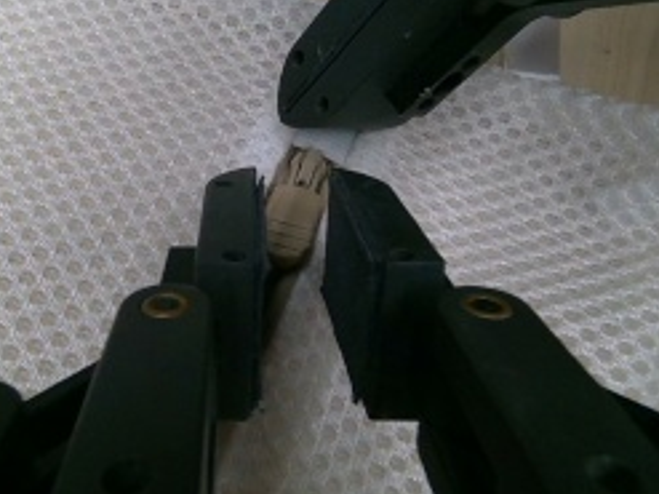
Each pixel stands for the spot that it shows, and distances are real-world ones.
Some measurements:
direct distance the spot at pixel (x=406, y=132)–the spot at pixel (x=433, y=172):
1.1 centimetres
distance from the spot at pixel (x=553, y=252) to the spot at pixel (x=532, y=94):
3.6 centimetres
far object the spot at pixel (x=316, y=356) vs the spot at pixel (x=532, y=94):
the spot at pixel (x=532, y=94)
